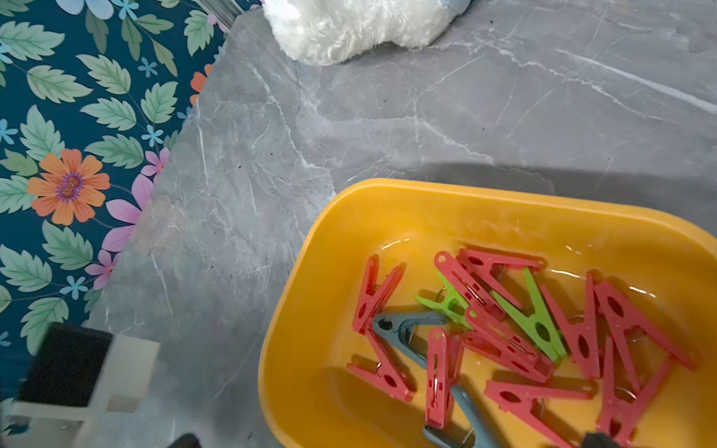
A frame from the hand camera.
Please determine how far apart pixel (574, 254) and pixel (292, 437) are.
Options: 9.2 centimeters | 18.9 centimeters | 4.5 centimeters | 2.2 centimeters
18.9 centimeters
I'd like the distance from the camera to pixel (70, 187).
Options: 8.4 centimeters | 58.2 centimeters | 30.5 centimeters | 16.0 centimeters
58.2 centimeters
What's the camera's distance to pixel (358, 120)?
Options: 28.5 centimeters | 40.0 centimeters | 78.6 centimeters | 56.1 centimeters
40.0 centimeters
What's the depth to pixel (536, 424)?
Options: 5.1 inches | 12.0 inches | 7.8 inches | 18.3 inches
7.8 inches
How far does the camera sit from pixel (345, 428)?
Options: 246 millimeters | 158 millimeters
246 millimeters
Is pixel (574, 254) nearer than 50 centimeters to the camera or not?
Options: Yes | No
Yes
